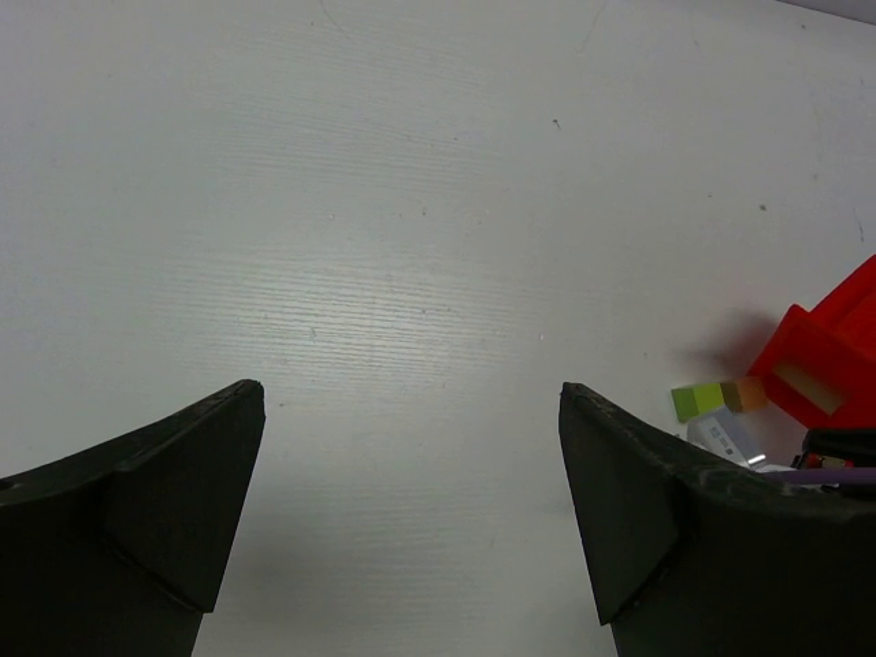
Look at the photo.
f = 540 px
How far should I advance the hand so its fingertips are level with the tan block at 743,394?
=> ~0.151 m
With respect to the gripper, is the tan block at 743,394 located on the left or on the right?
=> Right
